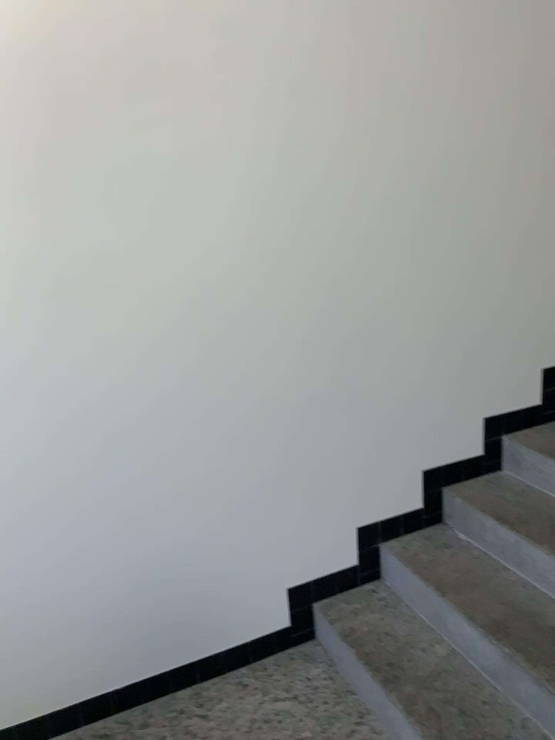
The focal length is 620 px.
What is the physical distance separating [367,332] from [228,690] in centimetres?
131

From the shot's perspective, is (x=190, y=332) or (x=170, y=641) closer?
(x=190, y=332)

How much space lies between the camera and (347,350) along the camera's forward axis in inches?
83.4

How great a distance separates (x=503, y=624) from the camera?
1848 millimetres

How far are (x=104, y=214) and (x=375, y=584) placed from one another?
1.64 meters

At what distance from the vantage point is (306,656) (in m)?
2.21

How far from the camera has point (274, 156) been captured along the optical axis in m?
1.86

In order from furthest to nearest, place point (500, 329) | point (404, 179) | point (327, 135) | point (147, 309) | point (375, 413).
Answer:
point (500, 329), point (375, 413), point (404, 179), point (327, 135), point (147, 309)

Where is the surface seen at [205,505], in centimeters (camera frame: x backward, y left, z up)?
(-202, 23, -47)

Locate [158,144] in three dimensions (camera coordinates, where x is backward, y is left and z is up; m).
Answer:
(-1.72, 0.33, 0.61)

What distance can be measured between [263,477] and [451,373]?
827mm

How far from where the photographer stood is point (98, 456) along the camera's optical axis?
183cm

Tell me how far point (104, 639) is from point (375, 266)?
151cm

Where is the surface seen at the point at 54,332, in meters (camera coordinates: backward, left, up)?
(-1.71, 0.61, 0.08)

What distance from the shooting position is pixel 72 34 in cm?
157

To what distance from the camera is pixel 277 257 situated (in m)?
1.94

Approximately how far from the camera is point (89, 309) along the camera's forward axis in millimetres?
1731

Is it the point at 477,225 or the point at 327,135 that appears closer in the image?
the point at 327,135

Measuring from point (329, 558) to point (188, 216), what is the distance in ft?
4.36

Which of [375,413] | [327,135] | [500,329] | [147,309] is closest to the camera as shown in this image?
[147,309]

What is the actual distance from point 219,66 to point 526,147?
3.93 feet

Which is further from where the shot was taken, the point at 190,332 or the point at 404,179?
the point at 404,179

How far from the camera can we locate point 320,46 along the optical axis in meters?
1.85
